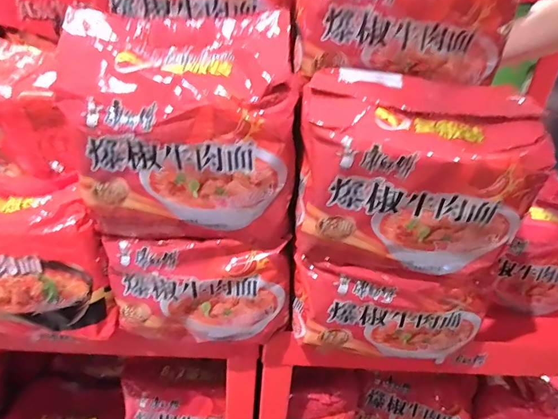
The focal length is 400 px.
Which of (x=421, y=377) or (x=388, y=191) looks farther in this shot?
(x=421, y=377)

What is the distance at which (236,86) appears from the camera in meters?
0.339

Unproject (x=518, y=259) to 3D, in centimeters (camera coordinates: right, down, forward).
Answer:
(31.6, 6.6, 51.3)

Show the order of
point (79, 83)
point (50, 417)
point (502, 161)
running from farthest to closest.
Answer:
point (50, 417), point (79, 83), point (502, 161)

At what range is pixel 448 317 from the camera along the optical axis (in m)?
0.402

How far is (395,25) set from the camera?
36.6 cm

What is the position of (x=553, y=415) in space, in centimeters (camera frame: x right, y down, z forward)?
(41.1, 30.7, 56.4)

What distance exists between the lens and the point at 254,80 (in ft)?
1.128

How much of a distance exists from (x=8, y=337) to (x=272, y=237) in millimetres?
331

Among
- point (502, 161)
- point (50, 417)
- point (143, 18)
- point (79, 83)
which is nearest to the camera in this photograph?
point (502, 161)

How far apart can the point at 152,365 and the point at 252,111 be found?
0.429m

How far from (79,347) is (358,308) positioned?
340mm

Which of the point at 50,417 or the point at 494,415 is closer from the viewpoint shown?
the point at 494,415

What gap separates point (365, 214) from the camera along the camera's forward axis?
34.1cm

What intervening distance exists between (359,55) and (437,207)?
16.4cm

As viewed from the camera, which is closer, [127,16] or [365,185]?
[365,185]

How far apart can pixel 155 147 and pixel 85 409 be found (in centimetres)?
57.5

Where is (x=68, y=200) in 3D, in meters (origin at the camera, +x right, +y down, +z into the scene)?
(-0.208, -0.008, 0.403)

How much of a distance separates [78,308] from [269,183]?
24.1cm

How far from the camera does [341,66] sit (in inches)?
15.72

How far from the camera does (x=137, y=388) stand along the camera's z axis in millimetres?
571

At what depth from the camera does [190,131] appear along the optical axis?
13.29 inches

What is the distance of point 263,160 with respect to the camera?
1.161ft
